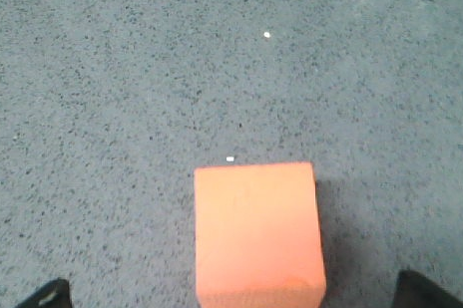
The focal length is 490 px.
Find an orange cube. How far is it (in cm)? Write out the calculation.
Pixel: (259, 239)
Edges: (194, 243), (320, 238)
Apparent size = √((320 - 194)² + (243 - 238)²) = 126 px
Physical size ≈ 5.9 cm
Depth = focal length × physical size / apparent size = 490 × 5.9 / 126 = 22.9 cm
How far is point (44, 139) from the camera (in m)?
0.329
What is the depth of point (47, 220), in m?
0.302
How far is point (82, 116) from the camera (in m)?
0.337
